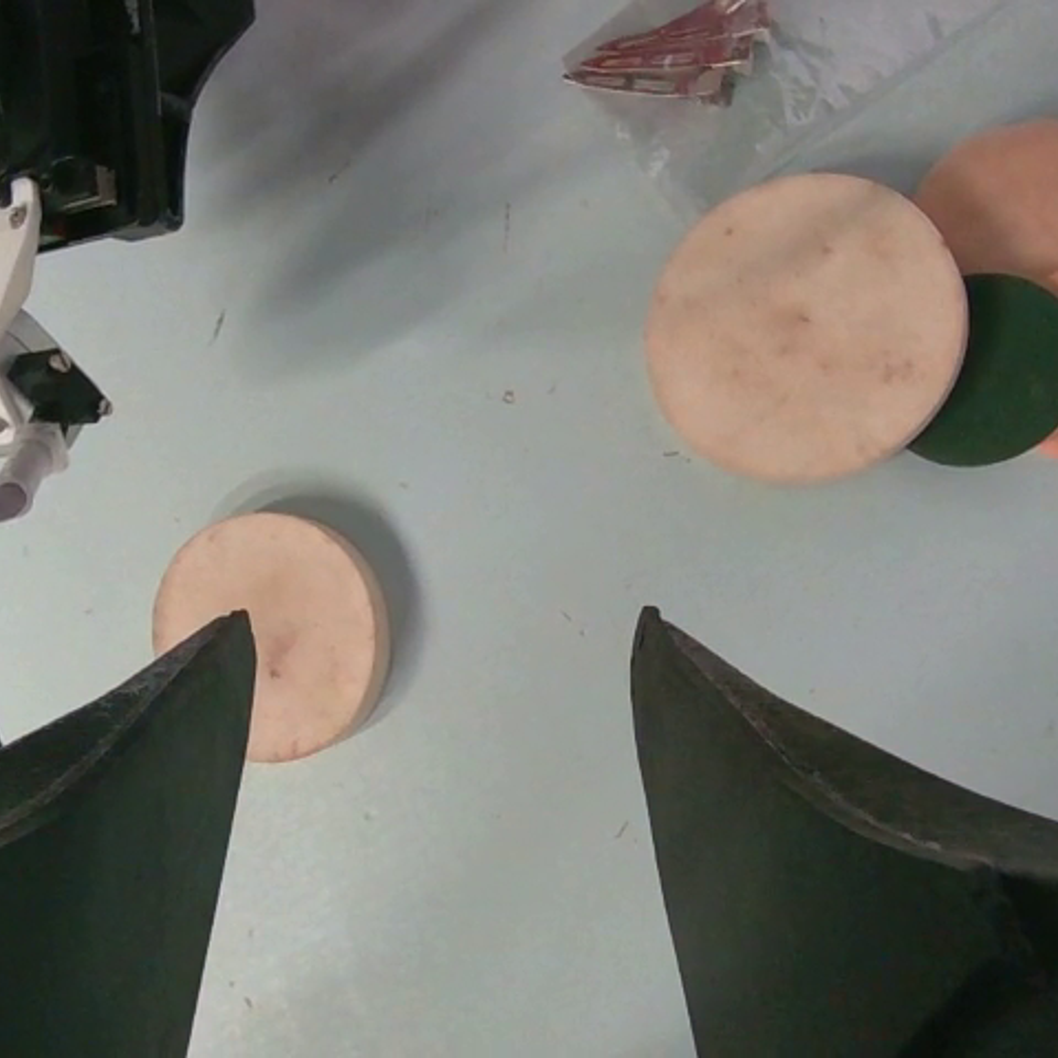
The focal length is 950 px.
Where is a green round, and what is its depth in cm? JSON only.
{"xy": [1015, 397], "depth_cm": 25.1}
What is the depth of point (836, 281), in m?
0.265
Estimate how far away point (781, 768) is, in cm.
8.7
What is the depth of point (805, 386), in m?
0.268
